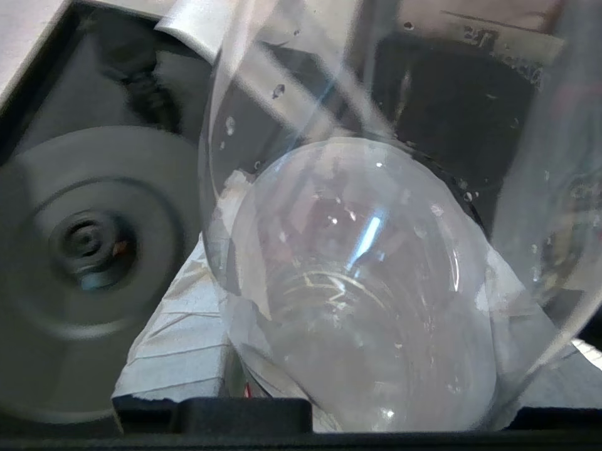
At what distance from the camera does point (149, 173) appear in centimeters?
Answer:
20.9
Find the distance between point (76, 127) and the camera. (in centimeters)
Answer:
23.1
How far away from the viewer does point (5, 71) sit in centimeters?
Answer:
25.2
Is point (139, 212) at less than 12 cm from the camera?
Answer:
No.
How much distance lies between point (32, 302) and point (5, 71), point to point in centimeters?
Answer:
16.4
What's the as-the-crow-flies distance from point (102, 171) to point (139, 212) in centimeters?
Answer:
3.2
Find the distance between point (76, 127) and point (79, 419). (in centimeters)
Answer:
15.5
